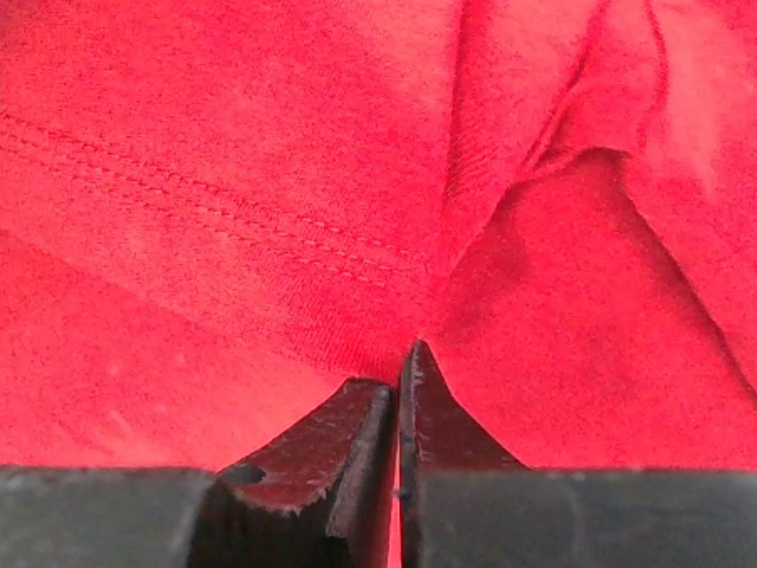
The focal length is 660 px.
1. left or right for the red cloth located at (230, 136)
left
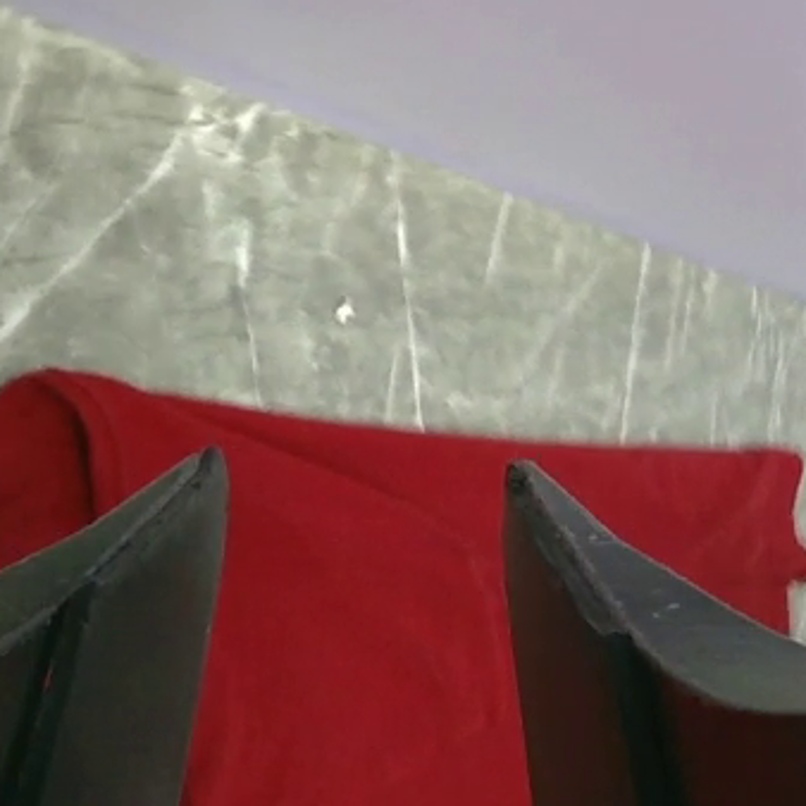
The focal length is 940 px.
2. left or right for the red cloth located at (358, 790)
left
